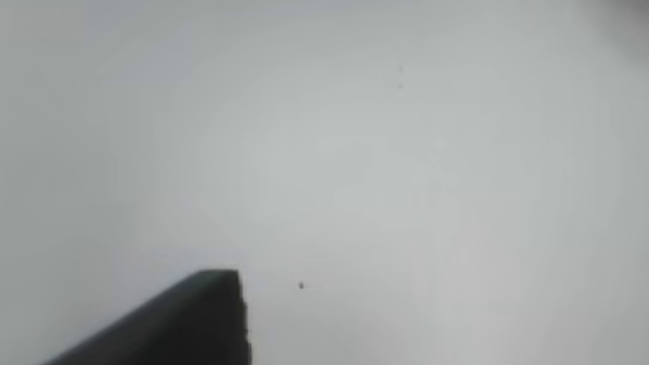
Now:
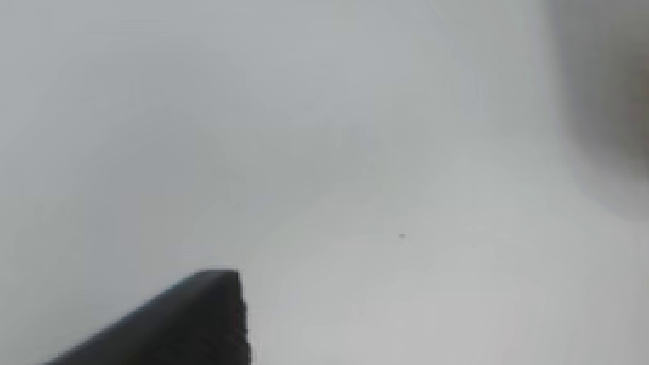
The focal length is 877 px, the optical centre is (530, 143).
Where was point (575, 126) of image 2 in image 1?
out of view
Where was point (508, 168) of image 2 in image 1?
[518, 3]
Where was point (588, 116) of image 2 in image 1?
out of view
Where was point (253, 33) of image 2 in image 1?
out of view
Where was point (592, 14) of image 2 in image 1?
out of view
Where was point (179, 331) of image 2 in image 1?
on the gripper
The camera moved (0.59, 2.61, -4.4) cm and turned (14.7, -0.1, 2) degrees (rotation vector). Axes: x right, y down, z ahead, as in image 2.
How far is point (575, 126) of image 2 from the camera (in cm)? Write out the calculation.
Match in image 1: out of view, so can't triangulate
Depth ≈ 46.3 cm
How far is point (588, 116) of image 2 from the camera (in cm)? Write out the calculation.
Match in image 1: out of view, so can't triangulate
Depth ≈ 46.9 cm
